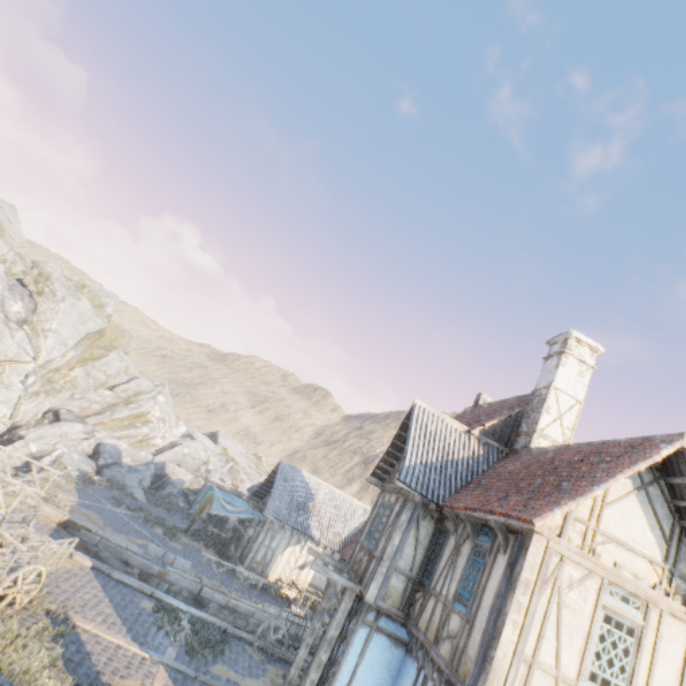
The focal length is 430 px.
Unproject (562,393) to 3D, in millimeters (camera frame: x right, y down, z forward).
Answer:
(7728, 1776, 14488)

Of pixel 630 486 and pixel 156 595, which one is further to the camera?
pixel 156 595

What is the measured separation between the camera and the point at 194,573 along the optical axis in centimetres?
2108

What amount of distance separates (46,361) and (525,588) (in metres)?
37.4

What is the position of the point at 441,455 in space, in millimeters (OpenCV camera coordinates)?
(3241, 3624, 13696)

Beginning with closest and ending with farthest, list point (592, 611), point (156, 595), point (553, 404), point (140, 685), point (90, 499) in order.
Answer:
point (592, 611) → point (140, 685) → point (553, 404) → point (156, 595) → point (90, 499)

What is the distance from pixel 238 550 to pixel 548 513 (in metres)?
22.2

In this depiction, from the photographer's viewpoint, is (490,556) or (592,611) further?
(490,556)

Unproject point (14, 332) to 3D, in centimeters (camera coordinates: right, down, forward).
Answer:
(-2367, -73, 3327)

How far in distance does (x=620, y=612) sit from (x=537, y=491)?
246 centimetres

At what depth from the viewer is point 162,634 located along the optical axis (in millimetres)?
13993

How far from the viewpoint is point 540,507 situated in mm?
7825

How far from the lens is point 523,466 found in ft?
39.4

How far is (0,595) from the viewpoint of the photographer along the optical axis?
11.6 meters

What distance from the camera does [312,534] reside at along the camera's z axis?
2591 centimetres

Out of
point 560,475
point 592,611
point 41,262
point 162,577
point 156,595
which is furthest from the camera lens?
point 41,262

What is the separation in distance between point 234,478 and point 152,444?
855cm

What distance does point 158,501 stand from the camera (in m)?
31.9

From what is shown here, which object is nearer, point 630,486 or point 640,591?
point 640,591

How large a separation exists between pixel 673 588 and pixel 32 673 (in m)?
13.0

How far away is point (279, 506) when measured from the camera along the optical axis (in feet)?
85.1

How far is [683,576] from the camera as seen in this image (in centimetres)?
820

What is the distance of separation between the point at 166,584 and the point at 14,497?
712cm
